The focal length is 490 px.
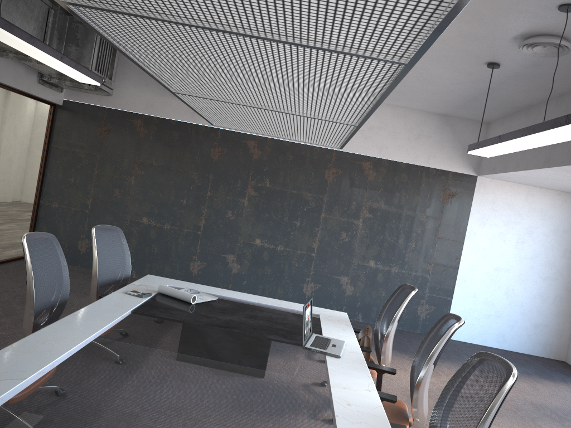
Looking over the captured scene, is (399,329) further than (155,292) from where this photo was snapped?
Yes

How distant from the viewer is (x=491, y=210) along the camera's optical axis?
7543 millimetres

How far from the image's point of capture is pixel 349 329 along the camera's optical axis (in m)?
4.01

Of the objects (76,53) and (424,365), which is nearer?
(424,365)

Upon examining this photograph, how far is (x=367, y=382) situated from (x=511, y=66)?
3510 mm

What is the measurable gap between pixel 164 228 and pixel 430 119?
443 cm

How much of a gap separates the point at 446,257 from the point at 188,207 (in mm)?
4058

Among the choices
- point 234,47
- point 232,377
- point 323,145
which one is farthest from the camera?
point 323,145

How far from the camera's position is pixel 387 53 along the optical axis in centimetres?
181

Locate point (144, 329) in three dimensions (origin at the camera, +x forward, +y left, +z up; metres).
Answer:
(3.07, 0.87, -0.72)

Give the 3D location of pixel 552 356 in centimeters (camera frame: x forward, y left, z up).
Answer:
(759, -411, -220)

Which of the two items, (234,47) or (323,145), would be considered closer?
(234,47)

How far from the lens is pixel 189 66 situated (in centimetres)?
265

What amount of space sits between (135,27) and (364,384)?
2.21 meters

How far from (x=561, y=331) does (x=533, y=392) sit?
2.26m

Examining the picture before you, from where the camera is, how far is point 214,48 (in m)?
2.20

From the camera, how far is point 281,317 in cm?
399

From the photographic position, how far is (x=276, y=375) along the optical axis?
2715 mm

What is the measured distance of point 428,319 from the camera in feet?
25.0

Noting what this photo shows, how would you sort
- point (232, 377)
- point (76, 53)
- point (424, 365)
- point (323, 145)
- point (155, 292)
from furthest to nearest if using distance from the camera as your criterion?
1. point (76, 53)
2. point (323, 145)
3. point (155, 292)
4. point (424, 365)
5. point (232, 377)

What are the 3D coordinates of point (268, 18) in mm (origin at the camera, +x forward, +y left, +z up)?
(1676, 58, 664)

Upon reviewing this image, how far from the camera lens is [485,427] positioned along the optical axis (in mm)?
2079

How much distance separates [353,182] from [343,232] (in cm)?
78
